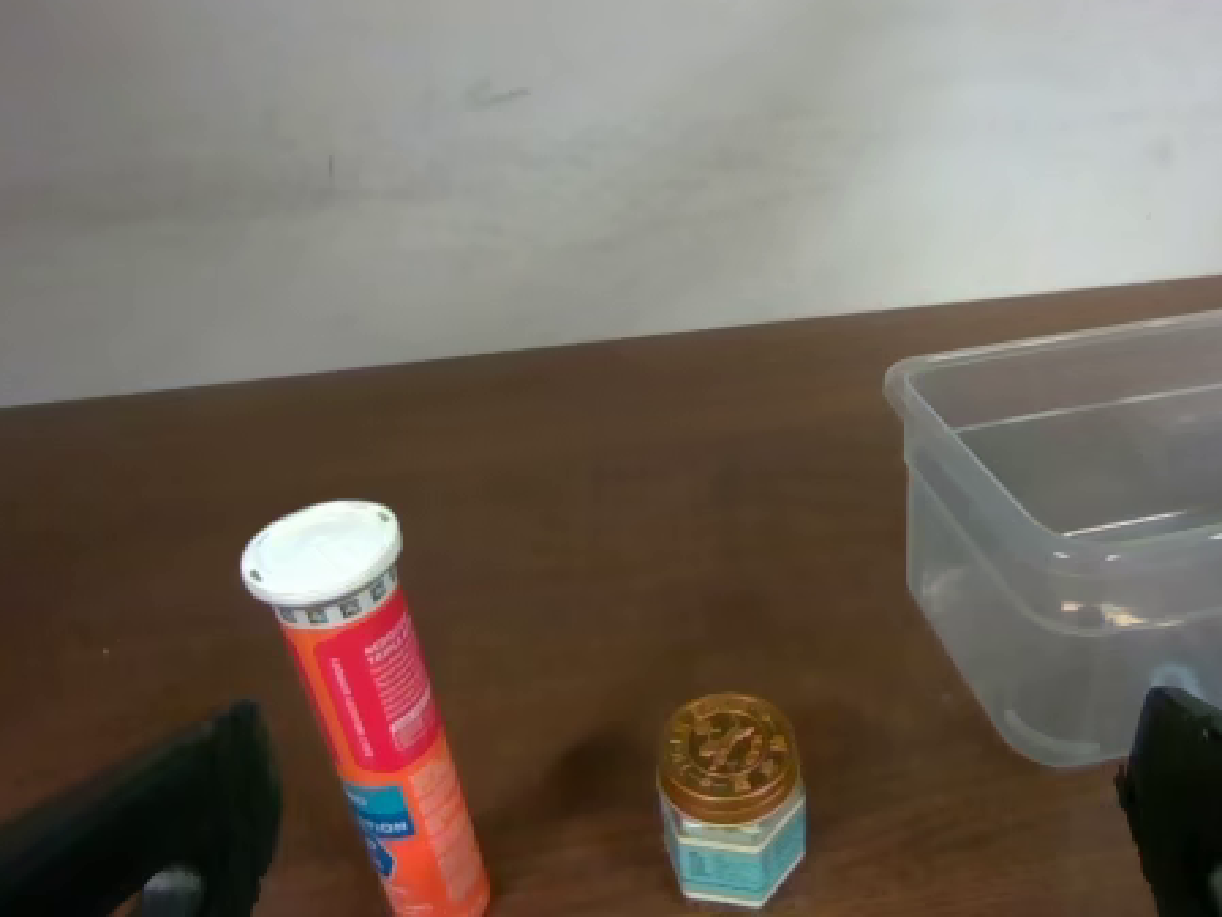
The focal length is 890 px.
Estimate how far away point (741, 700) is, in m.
0.259
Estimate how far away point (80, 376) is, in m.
0.594
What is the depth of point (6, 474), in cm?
51.4
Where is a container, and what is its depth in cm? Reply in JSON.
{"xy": [1092, 439], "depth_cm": 37.2}
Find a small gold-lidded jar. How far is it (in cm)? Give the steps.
Location: (728, 744)
Endpoints: (662, 799), (804, 799)
Apparent size = 804 - 662 = 142 px
True size ~ 3.9 cm
Distance from the camera = focal length * true size / apparent size = 890 * 3.9 / 142 = 24.4 cm
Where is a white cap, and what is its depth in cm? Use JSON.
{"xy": [322, 551], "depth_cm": 19.7}
